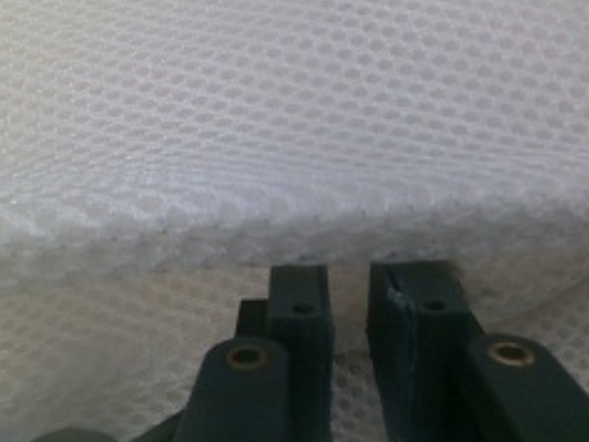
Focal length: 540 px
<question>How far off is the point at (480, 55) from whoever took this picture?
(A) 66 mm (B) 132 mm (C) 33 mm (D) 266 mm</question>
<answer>(B)</answer>
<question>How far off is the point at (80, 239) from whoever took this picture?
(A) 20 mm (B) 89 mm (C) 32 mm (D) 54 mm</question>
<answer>(B)</answer>
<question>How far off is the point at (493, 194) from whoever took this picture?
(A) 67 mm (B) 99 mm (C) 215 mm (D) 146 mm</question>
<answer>(B)</answer>
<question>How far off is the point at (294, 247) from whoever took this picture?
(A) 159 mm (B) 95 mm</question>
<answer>(B)</answer>
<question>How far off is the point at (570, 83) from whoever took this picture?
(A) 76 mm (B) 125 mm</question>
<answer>(B)</answer>
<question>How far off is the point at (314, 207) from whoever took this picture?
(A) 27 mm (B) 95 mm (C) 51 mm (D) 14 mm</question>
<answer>(B)</answer>
